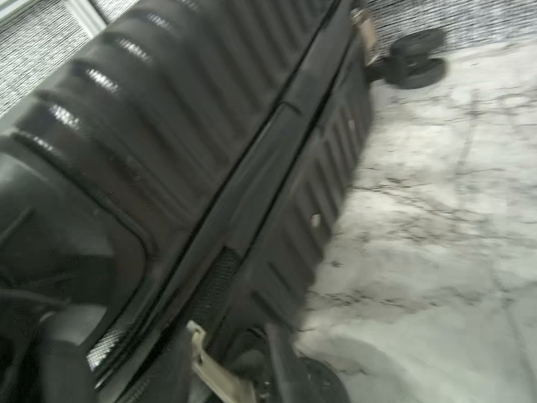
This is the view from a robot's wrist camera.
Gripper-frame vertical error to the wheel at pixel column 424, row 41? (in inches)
Up 3.2 inches.
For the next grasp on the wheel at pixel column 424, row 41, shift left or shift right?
Right.
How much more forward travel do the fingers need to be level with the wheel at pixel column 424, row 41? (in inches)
11.9 inches.
